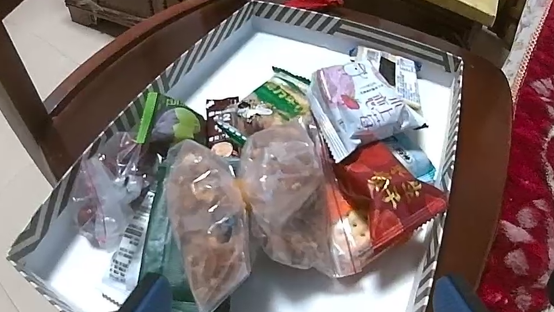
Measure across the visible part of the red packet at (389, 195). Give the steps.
Real span ≈ 5.8 cm
Edge pixels: (357, 147), (414, 230)
Span in the image = √((414 − 357)² + (230 − 147)²) = 101 px
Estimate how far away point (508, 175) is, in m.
0.294
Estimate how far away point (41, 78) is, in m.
0.970
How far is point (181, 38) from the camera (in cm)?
36.1
